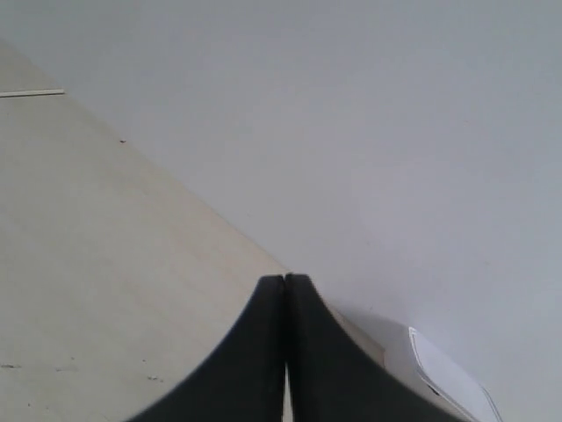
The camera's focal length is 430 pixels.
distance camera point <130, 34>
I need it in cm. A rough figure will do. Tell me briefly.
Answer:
It's 64 centimetres away.
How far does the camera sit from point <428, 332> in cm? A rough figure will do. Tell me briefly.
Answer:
70 centimetres or so.
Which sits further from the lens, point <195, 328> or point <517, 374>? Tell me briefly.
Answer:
The farther one is point <517, 374>.
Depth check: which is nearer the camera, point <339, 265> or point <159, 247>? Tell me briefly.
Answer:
Point <159, 247> sits closer.
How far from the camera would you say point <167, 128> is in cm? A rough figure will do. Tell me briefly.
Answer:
Close to 68 centimetres.
